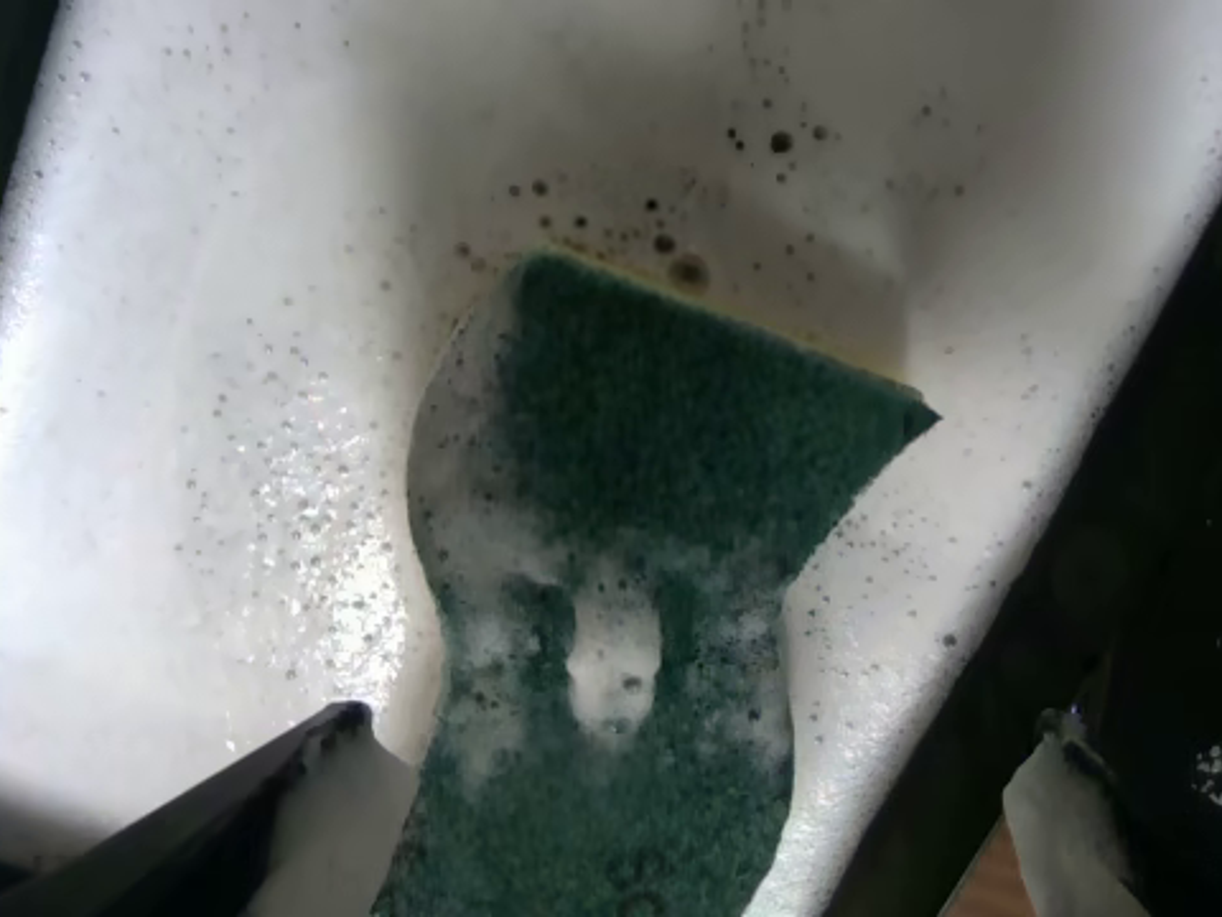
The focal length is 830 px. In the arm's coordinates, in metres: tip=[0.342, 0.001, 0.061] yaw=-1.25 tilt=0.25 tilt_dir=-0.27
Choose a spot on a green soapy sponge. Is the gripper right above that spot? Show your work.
Green soapy sponge: pixel (642, 510)
Spot straight below the gripper: (661, 613)
Offset right in the image ~ -0.003 m
Offset up in the image ~ 0.017 m
Image right, in the arm's axes = (cos(yaw), sin(yaw)) = (cos(-1.25), sin(-1.25)) = (0.315, -0.949)
Image up, in the arm's axes = (-sin(yaw), cos(yaw)) = (0.949, 0.315)
Move = offset right * image right + offset up * image up = -0.003 * (0.315, -0.949) + 0.017 * (0.949, 0.315) = (0.015, 0.008) m
Goal = tip + move = (0.342, 0.001) + (0.015, 0.008) = (0.357, 0.009) m
Length of the move = sqrt(0.015**2 + 0.008**2) = 0.017 m
Lined up (within 0.02 m)? 0.017 < 0.02, so yes
